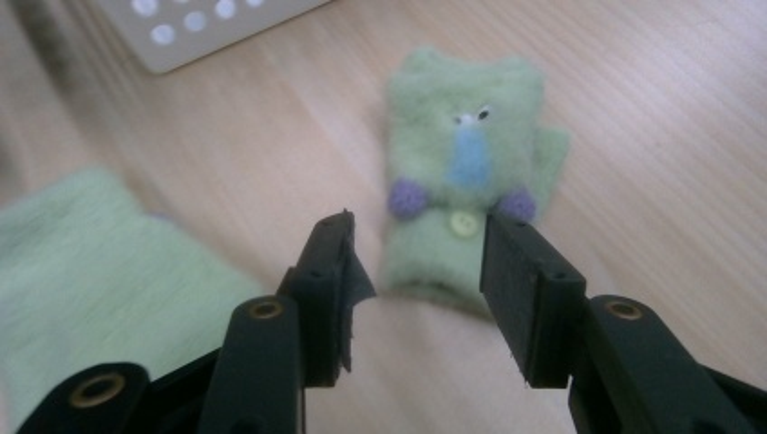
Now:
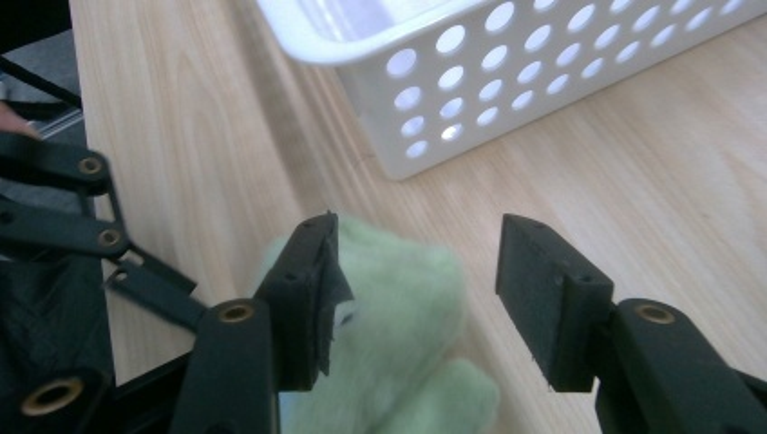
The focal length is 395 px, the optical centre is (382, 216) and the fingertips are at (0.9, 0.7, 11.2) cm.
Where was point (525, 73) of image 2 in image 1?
out of view
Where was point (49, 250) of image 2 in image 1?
out of view
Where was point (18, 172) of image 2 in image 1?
out of view
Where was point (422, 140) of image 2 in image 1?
[165, 23]
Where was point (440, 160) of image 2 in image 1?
[199, 54]
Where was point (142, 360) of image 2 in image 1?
out of view
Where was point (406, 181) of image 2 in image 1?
[169, 74]
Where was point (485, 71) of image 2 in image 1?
out of view
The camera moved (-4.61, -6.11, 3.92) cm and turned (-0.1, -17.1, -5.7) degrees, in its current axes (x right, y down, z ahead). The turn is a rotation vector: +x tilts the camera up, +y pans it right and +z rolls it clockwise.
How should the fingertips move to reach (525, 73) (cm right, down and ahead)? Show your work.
In image 1: out of view, so can't triangulate
Depth by eye ≈ 13.6 cm
Right of the camera = (x - centre x) * depth / focal length = (525 - 382) * 13.6 / 395 = 4.9 cm
Down from the camera = (y - centre y) * depth / focal length = (73 - 216) * 13.6 / 395 = -4.9 cm
From the fingertips = (right, down, depth) - fingertips = (4.9, -4.9, 13.6) - (0.9, 0.7, 11.2) = (4.0, -5.6, 2.4) cm
Would closing now pinch that exact spot? no
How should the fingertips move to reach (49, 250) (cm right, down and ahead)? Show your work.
In image 1: out of view, so can't triangulate
Depth by eye ≈ 10.7 cm
Right of the camera = (x - centre x) * depth / focal length = (49 - 382) * 10.7 / 395 = -9.0 cm
Down from the camera = (y - centre y) * depth / focal length = (250 - 216) * 10.7 / 395 = 0.9 cm
From the fingertips = (right, down, depth) - fingertips = (-9.0, 0.9, 10.7) - (0.9, 0.7, 11.2) = (-9.9, 0.2, -0.5) cm
Would closing now pinch that exact spot? no
